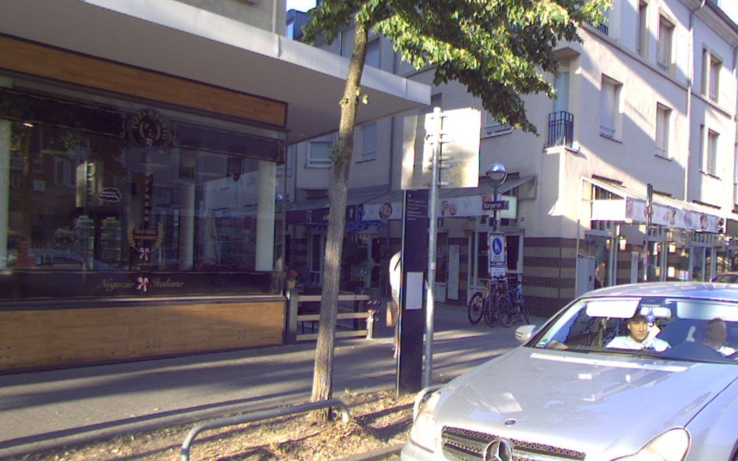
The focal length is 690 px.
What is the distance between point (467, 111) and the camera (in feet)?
22.1

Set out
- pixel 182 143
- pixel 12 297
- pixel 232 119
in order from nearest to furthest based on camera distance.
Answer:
1. pixel 12 297
2. pixel 182 143
3. pixel 232 119

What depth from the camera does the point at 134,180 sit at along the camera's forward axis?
59.1 feet

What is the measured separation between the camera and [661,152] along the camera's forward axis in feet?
70.9

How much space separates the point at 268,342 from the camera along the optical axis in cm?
1030

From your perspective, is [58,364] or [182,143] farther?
[182,143]

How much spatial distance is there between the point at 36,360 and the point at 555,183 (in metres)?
13.0

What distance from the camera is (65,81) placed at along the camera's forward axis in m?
8.29

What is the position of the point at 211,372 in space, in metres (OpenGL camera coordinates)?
(-1.87, -1.64, -8.23)

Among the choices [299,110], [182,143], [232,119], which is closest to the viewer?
[182,143]

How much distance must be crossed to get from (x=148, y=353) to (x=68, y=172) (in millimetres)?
10609

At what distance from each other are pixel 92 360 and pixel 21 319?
0.94m

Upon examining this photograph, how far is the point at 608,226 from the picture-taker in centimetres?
1947

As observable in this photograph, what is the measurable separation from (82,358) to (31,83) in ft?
10.5

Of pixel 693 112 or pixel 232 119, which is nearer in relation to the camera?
pixel 232 119

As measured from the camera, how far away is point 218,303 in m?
9.74

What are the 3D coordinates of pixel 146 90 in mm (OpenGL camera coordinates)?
(-2850, 1731, -9041)

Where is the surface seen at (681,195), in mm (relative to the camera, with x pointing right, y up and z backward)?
(10509, 1113, -22631)

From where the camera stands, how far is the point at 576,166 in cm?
1754

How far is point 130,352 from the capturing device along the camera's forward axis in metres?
8.79

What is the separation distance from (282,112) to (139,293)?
3436mm

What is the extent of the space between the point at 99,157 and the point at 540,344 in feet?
52.6

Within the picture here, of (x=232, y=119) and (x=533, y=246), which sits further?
(x=533, y=246)
